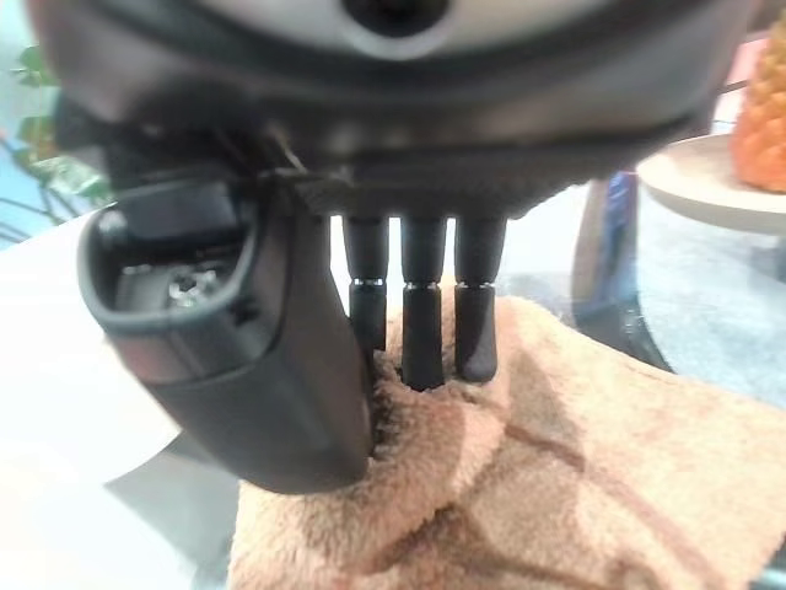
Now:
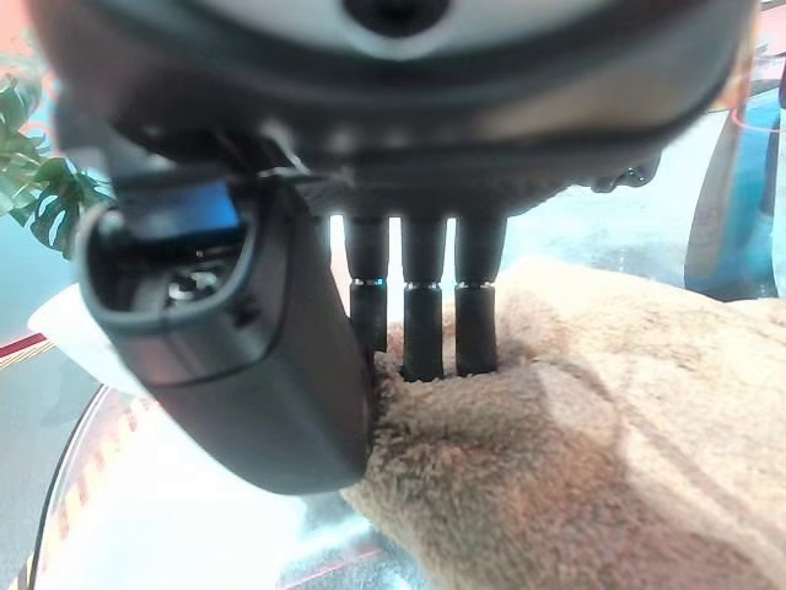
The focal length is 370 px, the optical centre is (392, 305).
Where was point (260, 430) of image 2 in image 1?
on the gripper
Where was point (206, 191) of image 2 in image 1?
moved
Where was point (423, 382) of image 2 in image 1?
moved
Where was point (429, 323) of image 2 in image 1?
moved
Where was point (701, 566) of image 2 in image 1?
out of view
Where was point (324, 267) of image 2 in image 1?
on the gripper
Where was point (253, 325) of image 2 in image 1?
on the gripper
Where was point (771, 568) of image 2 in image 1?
out of view
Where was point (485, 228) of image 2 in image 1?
on the gripper
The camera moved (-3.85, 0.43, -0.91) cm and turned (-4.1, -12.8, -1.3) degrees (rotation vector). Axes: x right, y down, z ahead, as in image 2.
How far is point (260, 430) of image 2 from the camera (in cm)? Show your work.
Match in image 1: it moves with the camera, so can't triangulate
Depth by eye ≈ 6.6 cm
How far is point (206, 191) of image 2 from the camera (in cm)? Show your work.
Match in image 1: it moved, so can't triangulate
Depth by eye ≈ 5.1 cm
